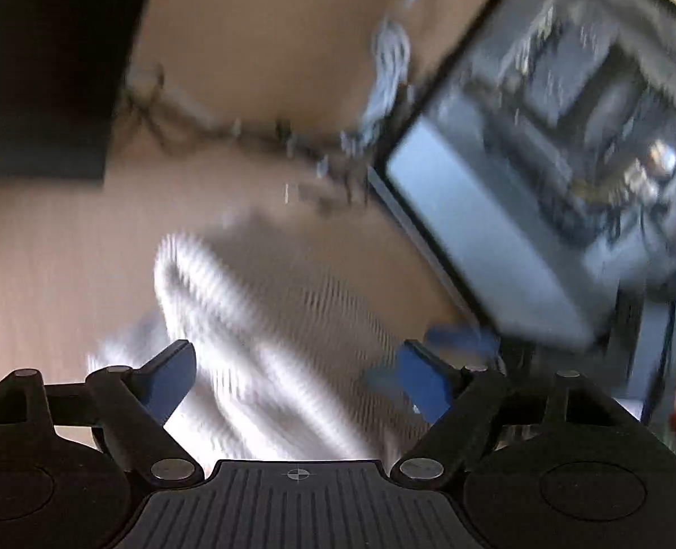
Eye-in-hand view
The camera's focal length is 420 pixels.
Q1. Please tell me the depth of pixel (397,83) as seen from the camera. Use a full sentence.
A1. Seen from the camera, pixel (397,83) lies at a depth of 48.8 cm.

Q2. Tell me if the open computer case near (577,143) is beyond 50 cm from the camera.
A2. Nope.

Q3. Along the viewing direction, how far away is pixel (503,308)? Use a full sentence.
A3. Pixel (503,308) appears at a camera distance of 42.2 cm.

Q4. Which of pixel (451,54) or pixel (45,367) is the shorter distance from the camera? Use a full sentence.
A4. Of the two, pixel (451,54) and pixel (45,367), the one nearest the camera is pixel (45,367).

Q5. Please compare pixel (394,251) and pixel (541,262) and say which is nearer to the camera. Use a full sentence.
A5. Between pixel (394,251) and pixel (541,262), the one more in the foreground is pixel (541,262).

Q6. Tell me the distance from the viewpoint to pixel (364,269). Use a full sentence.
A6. From where the picture was taken, pixel (364,269) is about 43.4 cm away.

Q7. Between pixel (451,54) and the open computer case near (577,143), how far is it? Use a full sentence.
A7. The 3D distance between the open computer case near (577,143) and pixel (451,54) comes to 17.7 cm.

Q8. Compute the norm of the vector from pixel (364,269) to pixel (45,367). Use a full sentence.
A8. The 3D distance between pixel (364,269) and pixel (45,367) comes to 31.0 cm.

